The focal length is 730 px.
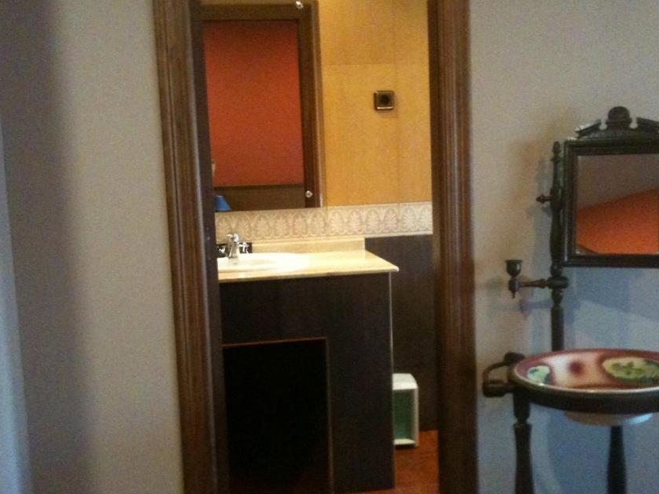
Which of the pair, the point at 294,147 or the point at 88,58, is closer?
the point at 88,58

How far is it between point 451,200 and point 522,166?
9.0 inches

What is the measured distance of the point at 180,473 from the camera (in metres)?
1.98

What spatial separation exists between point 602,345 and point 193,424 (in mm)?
1199

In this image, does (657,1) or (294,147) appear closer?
(657,1)

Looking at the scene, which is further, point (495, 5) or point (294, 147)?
point (294, 147)

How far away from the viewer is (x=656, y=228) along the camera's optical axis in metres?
1.93

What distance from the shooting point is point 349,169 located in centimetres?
345

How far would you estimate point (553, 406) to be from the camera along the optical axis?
1.70 meters

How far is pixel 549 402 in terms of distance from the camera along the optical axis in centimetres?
170

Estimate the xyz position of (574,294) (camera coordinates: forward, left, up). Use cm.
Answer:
(209, -71, -14)

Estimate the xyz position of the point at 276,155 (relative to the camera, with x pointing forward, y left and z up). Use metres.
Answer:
(3.36, 0.24, 0.42)

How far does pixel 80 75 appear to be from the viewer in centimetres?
188

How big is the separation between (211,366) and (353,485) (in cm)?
127

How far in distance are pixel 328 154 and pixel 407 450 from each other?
146 centimetres

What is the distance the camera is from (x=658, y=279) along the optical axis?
83.2 inches

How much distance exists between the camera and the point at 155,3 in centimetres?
187

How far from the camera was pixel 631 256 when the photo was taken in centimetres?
193

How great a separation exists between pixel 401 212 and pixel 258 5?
1149 millimetres

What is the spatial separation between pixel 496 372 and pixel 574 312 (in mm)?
287

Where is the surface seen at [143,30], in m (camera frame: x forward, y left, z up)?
(1.88, 0.48, 0.55)
